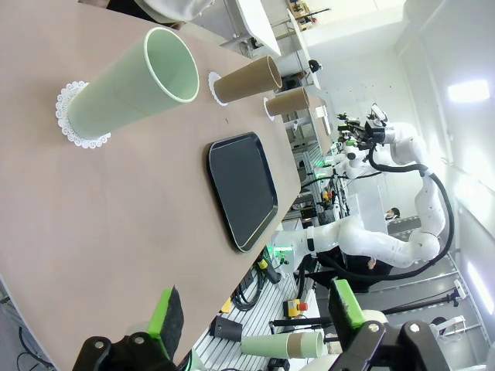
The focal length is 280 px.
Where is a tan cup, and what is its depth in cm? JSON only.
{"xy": [257, 77], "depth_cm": 61.9}
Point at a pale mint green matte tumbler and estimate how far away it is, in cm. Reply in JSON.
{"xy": [153, 77], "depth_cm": 22.8}
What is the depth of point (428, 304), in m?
0.662
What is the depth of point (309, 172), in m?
2.662
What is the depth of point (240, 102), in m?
0.816
